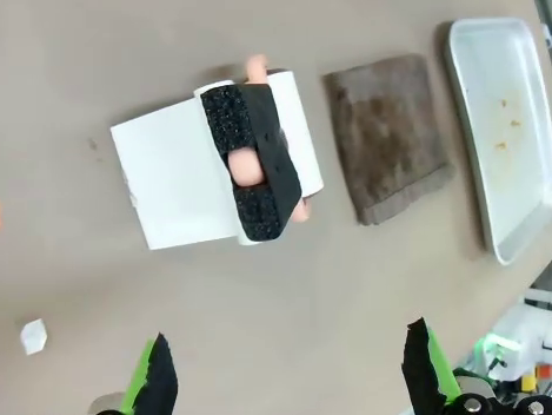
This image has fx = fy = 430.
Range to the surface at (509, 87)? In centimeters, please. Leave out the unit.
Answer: 62.2
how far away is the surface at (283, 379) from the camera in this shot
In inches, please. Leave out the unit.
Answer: 16.0
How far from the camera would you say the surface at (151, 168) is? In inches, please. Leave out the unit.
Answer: 12.1
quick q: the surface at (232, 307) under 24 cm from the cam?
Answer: No.
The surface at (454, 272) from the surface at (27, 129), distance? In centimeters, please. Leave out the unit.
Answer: 53.0
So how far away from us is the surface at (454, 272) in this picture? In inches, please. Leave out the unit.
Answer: 21.6
